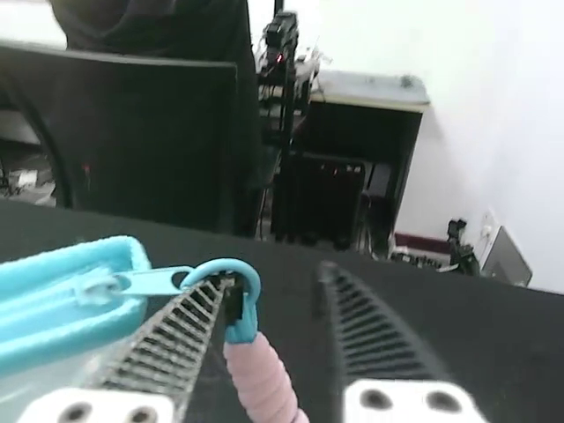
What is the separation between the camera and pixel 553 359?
0.315 meters

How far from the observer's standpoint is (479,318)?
1.148 feet

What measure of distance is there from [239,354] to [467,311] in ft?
0.963

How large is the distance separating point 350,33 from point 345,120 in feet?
1.190

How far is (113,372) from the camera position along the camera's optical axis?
0.084 m

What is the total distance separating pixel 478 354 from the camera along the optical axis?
319 mm

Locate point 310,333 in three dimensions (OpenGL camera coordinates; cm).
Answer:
(2.8, -10.4, -32.9)

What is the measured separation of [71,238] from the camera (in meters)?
0.425

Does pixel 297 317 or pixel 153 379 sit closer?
pixel 153 379

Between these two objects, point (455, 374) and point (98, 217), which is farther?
point (98, 217)

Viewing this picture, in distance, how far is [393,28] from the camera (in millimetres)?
1474

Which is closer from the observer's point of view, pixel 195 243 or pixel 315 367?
pixel 315 367

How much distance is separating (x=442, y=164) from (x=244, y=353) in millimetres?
1501

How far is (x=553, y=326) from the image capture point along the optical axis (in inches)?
13.57

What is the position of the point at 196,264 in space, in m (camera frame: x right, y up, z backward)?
(-0.080, -0.057, -0.395)

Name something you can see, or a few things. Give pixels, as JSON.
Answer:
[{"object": "pink cord", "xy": [260, 379]}, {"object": "zip slider", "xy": [87, 283]}]

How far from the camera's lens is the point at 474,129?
1.371 meters

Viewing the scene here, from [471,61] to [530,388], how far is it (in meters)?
1.318
